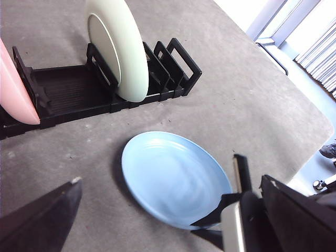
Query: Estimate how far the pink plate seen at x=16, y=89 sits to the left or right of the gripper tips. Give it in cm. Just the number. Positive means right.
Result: -16.9
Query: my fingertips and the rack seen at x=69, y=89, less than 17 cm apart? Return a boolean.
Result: False
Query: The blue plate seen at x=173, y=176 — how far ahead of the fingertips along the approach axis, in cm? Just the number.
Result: 26.5
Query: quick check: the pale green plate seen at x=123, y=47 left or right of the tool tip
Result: left
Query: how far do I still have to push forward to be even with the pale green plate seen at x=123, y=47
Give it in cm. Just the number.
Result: 24.5
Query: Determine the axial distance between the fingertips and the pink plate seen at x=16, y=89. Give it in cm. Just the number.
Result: 15.0
